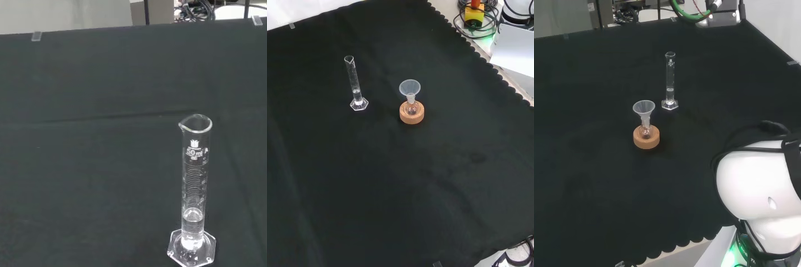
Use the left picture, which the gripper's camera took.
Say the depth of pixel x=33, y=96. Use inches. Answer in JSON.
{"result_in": 31.6}
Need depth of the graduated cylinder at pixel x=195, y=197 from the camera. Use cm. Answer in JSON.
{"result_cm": 45.4}
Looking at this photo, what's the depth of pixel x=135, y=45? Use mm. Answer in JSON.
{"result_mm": 933}
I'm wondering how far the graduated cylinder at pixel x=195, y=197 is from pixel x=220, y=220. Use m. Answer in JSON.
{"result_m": 0.122}
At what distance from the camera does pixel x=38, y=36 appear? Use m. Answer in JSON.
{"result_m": 0.985}
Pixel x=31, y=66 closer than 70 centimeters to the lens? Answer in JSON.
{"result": false}
